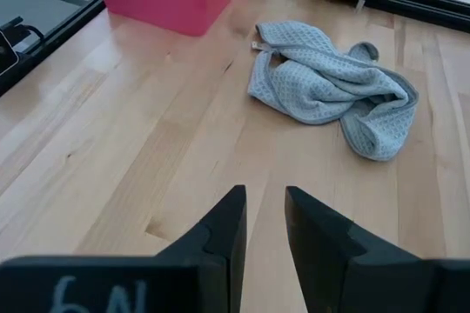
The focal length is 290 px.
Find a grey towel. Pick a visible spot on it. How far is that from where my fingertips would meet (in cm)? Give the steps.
Where the fingertips would meet: pixel (261, 206), depth ≈ 10.9 cm
Grey towel: pixel (327, 86), depth ≈ 35.6 cm
Ahead = object depth - fingertip depth = 35.6 - 10.9 = 24.7 cm
Right of the fingertips ≈ 10.7 cm
Down from the fingertips ≈ -10.9 cm
Distance = √(ahead² + right² + down²) = √(24.7² + 10.7² + (-10.9)²) = 29.0 cm
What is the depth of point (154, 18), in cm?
42.7
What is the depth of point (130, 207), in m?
0.268
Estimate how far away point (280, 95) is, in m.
0.351
